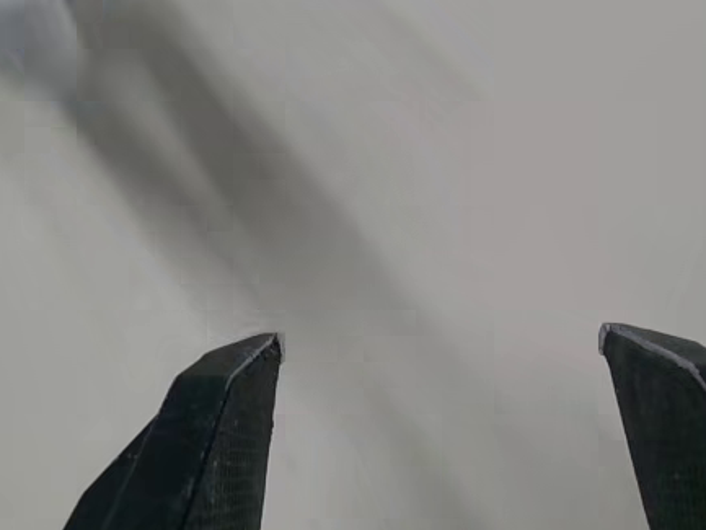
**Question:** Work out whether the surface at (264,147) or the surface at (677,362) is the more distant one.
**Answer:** the surface at (264,147)

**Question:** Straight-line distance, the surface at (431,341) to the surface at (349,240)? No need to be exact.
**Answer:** 53 millimetres

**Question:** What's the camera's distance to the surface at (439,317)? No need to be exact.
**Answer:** 218 millimetres

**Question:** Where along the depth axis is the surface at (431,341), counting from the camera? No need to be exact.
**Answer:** 212 millimetres

